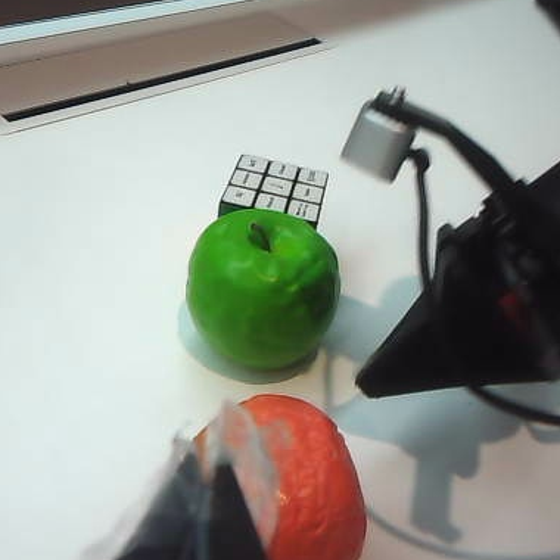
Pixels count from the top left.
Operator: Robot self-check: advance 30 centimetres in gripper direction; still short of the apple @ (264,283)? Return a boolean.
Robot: False
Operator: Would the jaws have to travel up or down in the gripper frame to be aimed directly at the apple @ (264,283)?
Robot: Down
